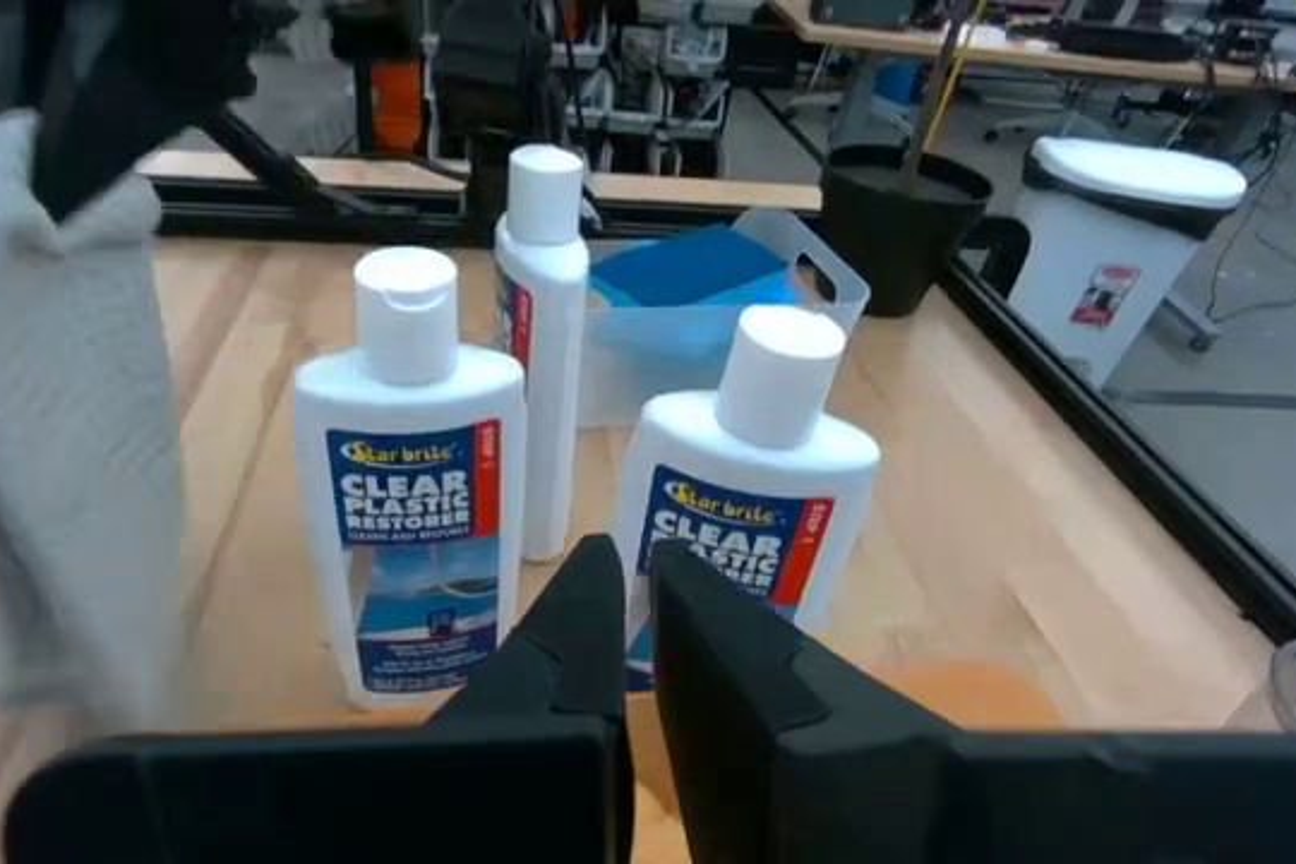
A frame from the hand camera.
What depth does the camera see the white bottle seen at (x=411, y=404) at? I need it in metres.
approximately 0.210 m
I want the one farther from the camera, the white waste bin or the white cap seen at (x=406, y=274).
the white waste bin
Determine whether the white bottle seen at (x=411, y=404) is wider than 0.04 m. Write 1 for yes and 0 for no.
1
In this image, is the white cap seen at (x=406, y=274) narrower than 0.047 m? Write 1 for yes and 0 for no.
1
